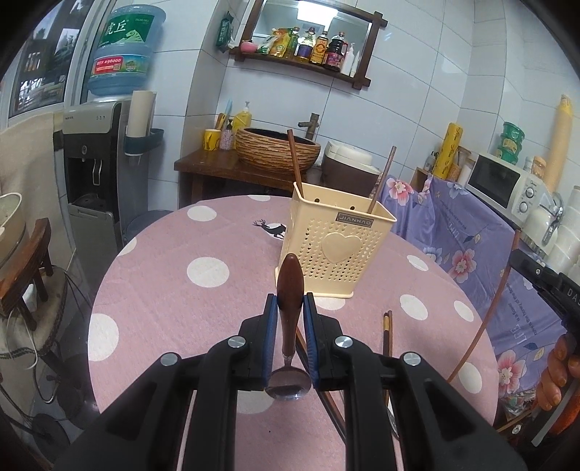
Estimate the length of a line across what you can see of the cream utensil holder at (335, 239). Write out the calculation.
Real span ~ 16.6 cm
Endpoints: (322, 296), (347, 193)
Span in pixels = sqrt((347 - 322)**2 + (296 - 193)**2) = 106 px
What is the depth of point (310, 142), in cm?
100.8
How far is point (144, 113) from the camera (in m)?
0.521
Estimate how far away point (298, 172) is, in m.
0.295
